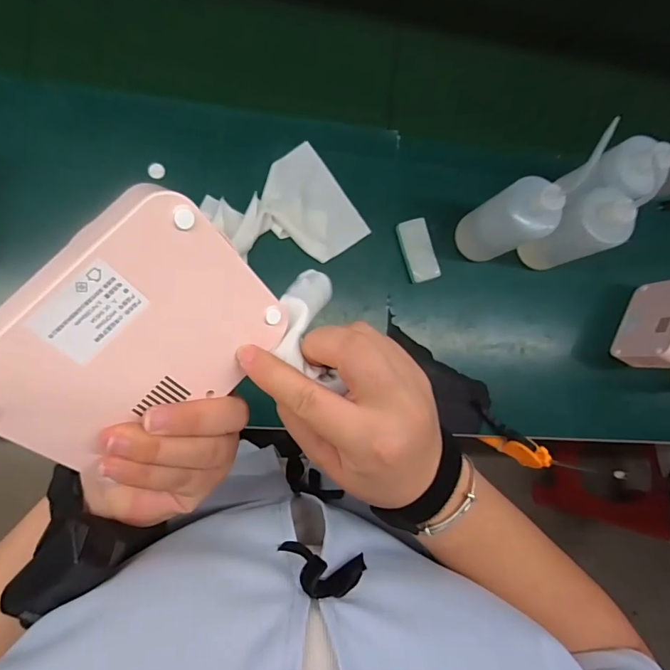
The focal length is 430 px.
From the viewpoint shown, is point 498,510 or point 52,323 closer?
point 52,323

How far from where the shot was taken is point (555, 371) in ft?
2.28

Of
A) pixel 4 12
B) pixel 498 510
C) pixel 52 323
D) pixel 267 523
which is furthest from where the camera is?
pixel 4 12

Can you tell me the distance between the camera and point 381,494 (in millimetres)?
230

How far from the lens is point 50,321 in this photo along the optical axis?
6.80 inches

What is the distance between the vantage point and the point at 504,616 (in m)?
0.24

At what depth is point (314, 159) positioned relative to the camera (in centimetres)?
61.6

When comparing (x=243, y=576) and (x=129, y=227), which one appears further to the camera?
(x=243, y=576)

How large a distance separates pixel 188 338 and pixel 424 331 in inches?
18.68

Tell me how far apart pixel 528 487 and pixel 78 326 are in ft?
4.84

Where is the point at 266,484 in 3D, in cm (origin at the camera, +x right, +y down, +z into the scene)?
(-5.3, 11.3, 32.3)

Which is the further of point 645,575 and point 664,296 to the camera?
point 645,575

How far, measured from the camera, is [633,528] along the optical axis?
4.306ft

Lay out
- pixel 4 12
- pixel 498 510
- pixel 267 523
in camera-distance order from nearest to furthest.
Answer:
pixel 267 523, pixel 498 510, pixel 4 12

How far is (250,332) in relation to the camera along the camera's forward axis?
0.23 m

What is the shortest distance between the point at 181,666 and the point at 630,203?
605 mm

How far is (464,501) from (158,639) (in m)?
0.18

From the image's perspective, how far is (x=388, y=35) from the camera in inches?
25.98

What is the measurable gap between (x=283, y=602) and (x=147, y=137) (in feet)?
2.25

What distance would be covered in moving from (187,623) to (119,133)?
0.68m

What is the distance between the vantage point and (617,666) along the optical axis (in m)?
0.28

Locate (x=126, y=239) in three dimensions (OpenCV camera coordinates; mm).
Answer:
(-87, -40, 177)

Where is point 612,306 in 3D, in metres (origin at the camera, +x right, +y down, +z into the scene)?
(0.441, -0.044, 0.705)
